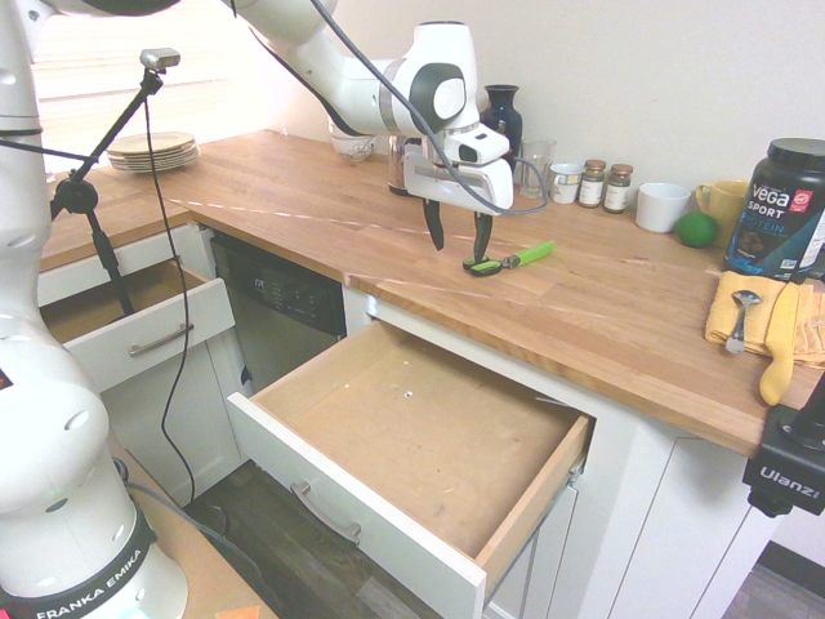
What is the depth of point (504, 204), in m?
0.719
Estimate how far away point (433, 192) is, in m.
0.796
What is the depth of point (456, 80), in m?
0.620
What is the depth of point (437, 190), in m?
0.787
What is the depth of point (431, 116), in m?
0.607
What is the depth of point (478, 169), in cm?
69.7
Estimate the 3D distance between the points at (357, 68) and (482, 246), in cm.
32.1
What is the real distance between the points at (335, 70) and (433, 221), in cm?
29.6
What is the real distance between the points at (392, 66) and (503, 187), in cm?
22.2
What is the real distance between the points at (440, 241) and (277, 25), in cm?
47.0
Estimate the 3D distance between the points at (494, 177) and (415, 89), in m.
0.170
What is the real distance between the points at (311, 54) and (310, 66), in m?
0.012
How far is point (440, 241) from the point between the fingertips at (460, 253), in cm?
4.3
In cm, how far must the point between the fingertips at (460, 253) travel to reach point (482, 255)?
4.9
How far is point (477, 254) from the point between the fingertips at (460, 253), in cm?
5.0
